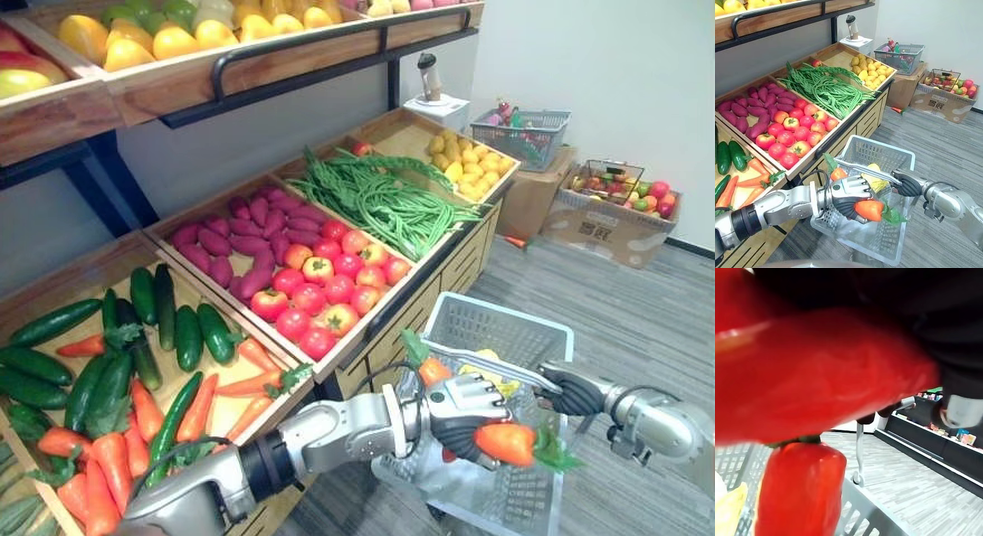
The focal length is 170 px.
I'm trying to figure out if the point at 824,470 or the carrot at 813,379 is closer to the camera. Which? carrot at 813,379
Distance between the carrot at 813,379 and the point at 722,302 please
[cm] 2.7
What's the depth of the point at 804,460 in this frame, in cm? 7.8
